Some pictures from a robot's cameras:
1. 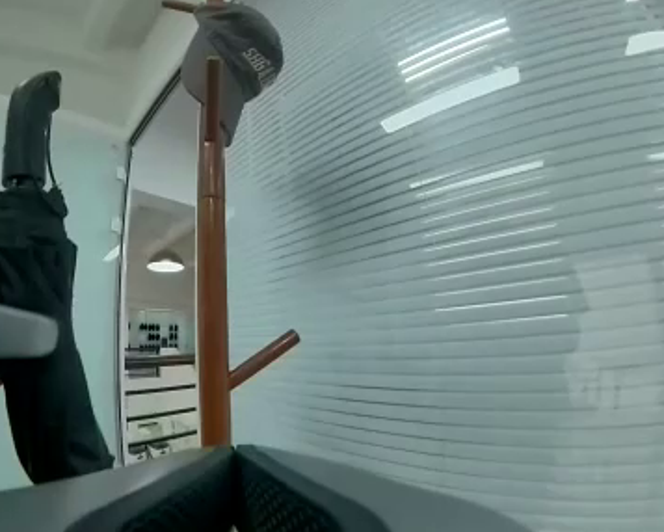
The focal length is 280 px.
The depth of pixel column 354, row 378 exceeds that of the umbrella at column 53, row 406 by 0.383 m.
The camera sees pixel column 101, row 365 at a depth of 1.076 m.
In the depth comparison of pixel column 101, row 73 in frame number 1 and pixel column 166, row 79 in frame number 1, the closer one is pixel column 166, row 79 in frame number 1.
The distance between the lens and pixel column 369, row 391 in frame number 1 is 0.460 m.
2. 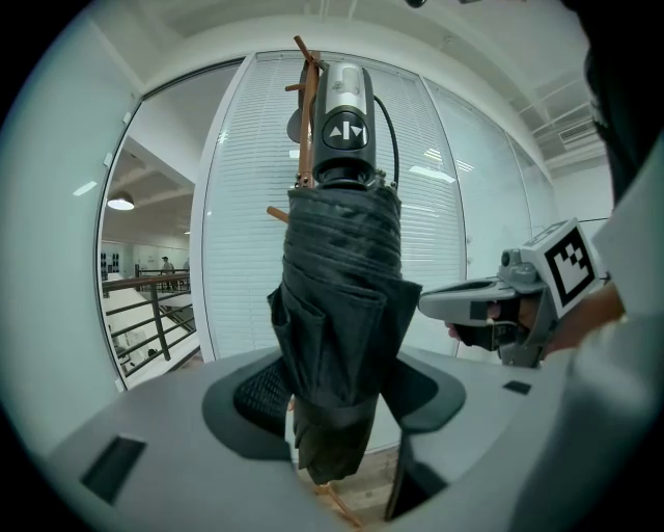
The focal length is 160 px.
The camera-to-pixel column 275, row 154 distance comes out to 0.509 m.
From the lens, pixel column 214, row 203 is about 0.467 m away.
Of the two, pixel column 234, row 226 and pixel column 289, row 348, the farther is pixel column 234, row 226.
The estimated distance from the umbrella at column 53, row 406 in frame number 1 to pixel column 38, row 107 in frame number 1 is 0.212 m.
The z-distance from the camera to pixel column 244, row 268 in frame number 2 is 0.497 m.
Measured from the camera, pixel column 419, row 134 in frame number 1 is 0.504 m away.
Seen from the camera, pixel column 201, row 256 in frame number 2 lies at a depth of 0.449 m.
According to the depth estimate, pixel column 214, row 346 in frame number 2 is 0.461 m from the camera.
